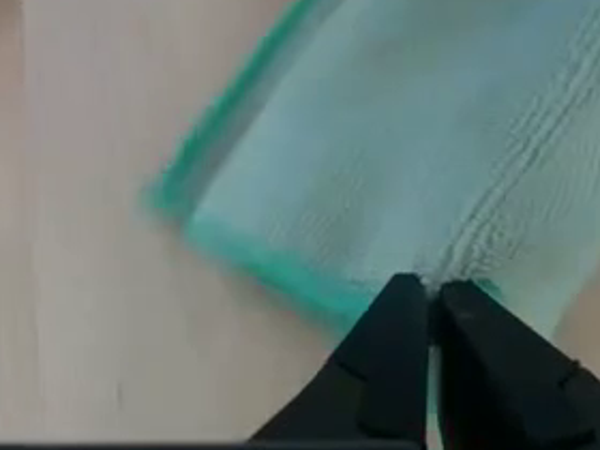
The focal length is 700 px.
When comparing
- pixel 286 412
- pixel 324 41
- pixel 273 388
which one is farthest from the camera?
pixel 324 41

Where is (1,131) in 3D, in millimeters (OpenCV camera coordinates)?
(-86, -27, 209)

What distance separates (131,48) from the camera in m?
0.213

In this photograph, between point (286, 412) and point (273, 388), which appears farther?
point (273, 388)

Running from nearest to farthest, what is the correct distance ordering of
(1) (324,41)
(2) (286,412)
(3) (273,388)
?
(2) (286,412), (3) (273,388), (1) (324,41)

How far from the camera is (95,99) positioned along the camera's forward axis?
209 mm

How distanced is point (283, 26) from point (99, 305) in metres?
0.096

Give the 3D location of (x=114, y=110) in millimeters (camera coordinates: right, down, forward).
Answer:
(-53, -34, 207)

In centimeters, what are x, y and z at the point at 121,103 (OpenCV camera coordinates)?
(-5.2, -3.6, 20.8)

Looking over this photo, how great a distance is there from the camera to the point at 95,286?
19.3 cm

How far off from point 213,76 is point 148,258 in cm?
5.7

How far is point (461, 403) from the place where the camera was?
8.3 cm

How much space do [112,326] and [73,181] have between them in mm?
44

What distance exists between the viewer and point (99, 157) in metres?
0.203

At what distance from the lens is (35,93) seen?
0.212 metres

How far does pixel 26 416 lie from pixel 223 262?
6.2 centimetres

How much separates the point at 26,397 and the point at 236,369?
54mm

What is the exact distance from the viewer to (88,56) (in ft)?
0.700

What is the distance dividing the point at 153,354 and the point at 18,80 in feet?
0.306

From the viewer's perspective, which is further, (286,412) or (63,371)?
(63,371)

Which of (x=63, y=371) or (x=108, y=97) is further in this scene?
(x=108, y=97)

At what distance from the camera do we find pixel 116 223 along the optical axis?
0.197 meters

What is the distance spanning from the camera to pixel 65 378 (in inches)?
7.33
